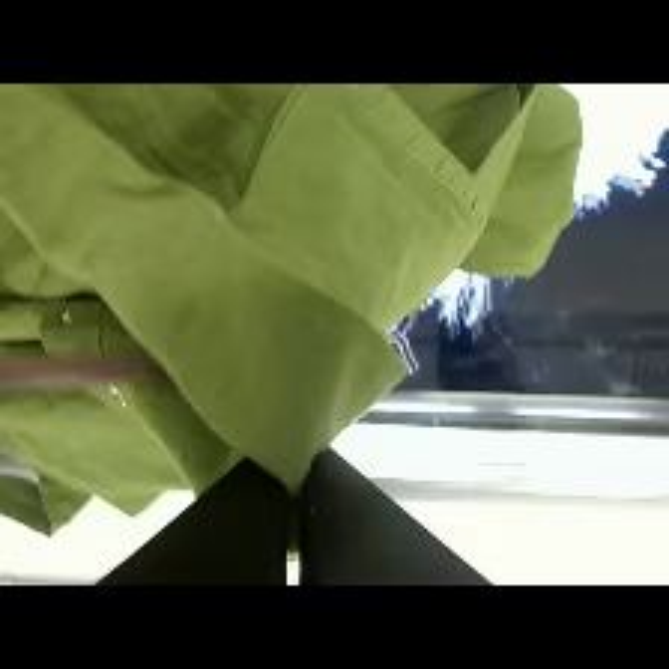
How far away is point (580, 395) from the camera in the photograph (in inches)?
14.81

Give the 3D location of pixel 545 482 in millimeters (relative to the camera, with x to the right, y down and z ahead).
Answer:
(149, 65, 400)

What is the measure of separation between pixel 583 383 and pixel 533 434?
1.58 inches

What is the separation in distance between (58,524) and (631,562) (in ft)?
1.145

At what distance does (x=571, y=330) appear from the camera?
1.186ft

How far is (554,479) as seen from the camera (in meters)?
0.398

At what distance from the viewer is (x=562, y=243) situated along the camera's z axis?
0.342 metres

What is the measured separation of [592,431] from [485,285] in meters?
0.106

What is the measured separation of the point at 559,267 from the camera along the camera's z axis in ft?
1.142

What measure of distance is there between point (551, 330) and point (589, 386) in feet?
0.132

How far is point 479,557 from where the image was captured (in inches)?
16.62

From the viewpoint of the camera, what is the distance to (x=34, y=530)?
1.448 feet

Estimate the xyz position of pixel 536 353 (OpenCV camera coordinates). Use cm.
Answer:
(13.3, -0.9, 37.1)

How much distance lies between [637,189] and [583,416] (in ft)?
0.407

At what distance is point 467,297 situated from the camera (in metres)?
0.362

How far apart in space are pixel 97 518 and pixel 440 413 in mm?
234

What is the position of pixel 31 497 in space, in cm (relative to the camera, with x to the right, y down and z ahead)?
(-16.9, 8.3, 44.8)

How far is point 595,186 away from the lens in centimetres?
32.8
